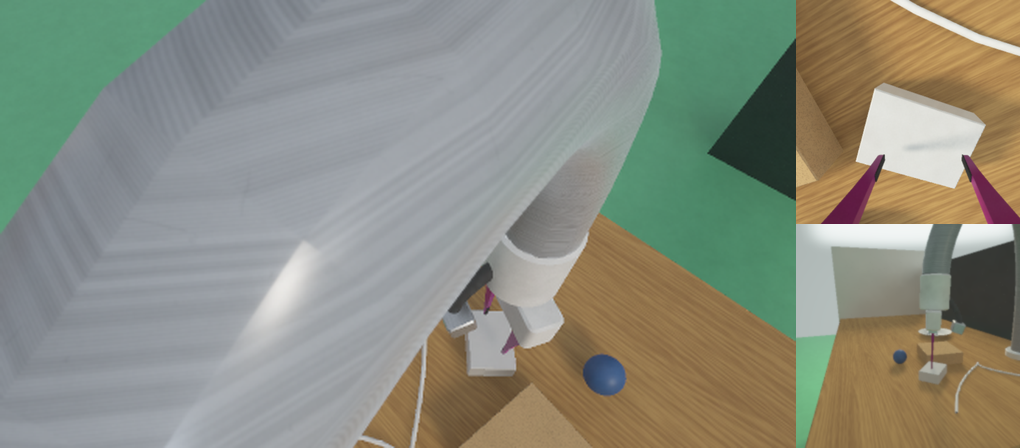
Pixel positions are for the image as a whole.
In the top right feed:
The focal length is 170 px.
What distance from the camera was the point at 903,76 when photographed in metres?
0.115

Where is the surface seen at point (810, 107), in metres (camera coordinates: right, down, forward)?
(-0.065, -0.003, 0.118)

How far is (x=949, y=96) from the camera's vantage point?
0.382 ft

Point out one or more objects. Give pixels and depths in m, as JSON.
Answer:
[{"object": "block", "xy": [918, 136], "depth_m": 0.100}]

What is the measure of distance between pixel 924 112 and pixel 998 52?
66mm

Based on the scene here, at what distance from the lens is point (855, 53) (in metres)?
0.113

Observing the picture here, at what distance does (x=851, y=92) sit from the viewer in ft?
0.399

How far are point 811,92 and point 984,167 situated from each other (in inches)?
5.71

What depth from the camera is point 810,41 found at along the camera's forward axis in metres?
0.113

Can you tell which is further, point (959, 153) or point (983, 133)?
point (983, 133)

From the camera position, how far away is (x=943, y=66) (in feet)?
0.364

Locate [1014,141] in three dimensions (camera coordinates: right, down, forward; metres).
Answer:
(0.085, 0.023, 0.123)

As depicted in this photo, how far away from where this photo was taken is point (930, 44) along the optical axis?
0.352 feet

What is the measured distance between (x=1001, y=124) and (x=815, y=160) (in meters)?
0.130

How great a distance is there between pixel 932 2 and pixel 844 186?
155 mm

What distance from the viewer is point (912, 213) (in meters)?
0.152
